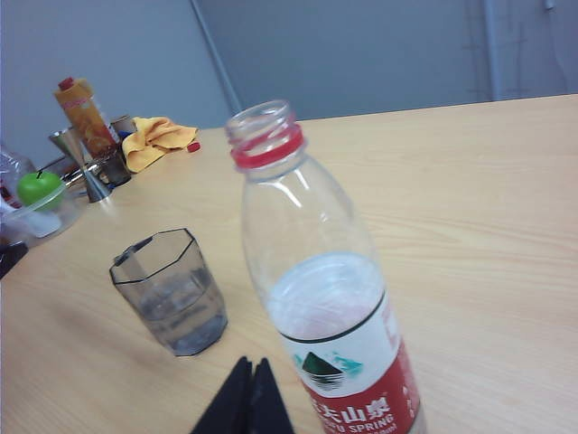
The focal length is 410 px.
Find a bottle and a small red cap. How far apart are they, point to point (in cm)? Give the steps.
Bottle: at (308, 244), depth ≈ 17.7 cm
Small red cap: at (67, 83), depth ≈ 100.6 cm
Difference across the image ≈ 65.1 cm
Depth difference = 100.6 - 17.7 = 82.9 cm
Straight-line distance = √(difference across the image² + depth difference²) = √(65.1² + 82.9²) = 105.4 cm
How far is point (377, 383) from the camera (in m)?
0.204
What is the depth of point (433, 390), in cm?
28.9
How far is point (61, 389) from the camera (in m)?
0.419
